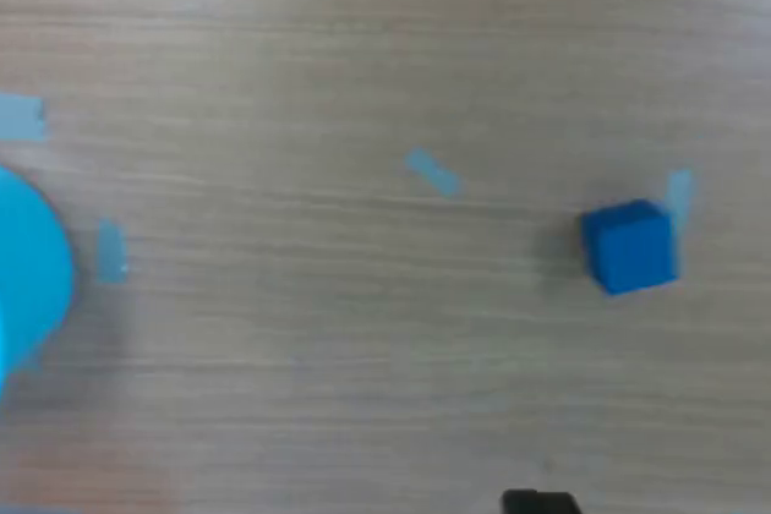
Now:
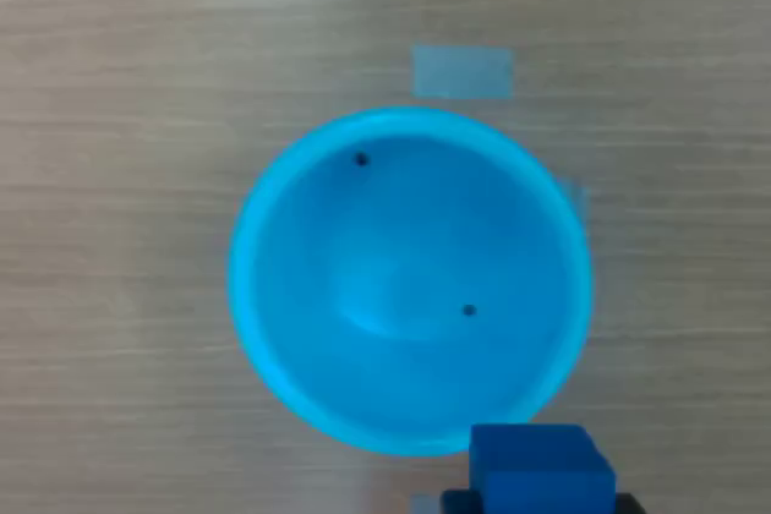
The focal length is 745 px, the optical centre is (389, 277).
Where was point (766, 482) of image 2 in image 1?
[310, 496]
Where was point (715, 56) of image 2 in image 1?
[220, 121]
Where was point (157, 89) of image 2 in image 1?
out of view
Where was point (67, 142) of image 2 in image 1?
out of view
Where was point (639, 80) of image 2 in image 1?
[156, 135]
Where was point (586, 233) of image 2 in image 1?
[127, 269]
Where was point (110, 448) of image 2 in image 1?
out of view
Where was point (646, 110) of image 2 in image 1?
[166, 163]
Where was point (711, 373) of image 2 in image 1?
[252, 399]
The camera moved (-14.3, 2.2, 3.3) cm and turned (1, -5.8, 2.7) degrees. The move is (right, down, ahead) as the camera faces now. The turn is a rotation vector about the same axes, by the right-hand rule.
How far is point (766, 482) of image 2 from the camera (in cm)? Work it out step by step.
Match in image 1: (310, 496)
Lens distortion: small
Corrected for the turn = (310, 496) rotated by (-1, 5.8, -2.7) degrees = (396, 511)
Disparity in x = 396 - 766 = -370 px
Pixels from centre = 396 - 389 = 7 px
Depth = (focal length × move right - pixels from centre × move ahead) / disparity = (745 × (-14.3) - 7 × 3.3) / (-370) = (-10653.5 - 23.1) / (-370) = -10676.6 / (-370) = 28.9 cm
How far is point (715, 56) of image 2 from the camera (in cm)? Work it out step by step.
Match in image 1: (220, 121)
Lens distortion: small
Corrected for the turn = (220, 121) rotated by (-1, 5.8, -2.7) degrees = (292, 143)
Disparity in x = 292 - 715 = -423 px
Pixels from centre = 292 - 389 = -97 px
Depth = (focal length × move right - pixels from centre × move ahead) / disparity = (745 × (-14.3) - (-97) × 3.3) / (-423) = (-10653.5 - (-320.1)) / (-423) = -10333.4 / (-423) = 24.4 cm
